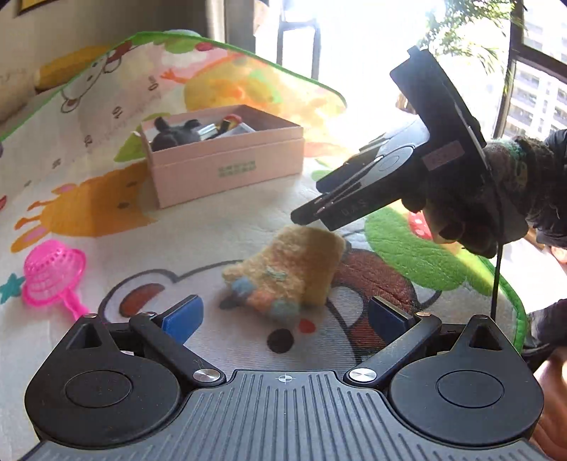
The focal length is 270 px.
Q: What's the range from the camera to the surface at <210, 18>?
A: Somewhere near 64.6 cm.
Q: Say how far the surface at <210, 18> is from the surface at <229, 166>.
A: It's about 74.9 cm.
Q: the surface at <200, 343> or the surface at <115, 248> nearer to camera
A: It looks like the surface at <200, 343> is nearer.
Q: Estimate the distance that separates the surface at <398, 51> and the surface at <115, 248>.
A: I'd say 230.5 cm.
Q: Which is further into the scene, the surface at <376, 291> or the surface at <229, 166>?
A: The more distant is the surface at <229, 166>.
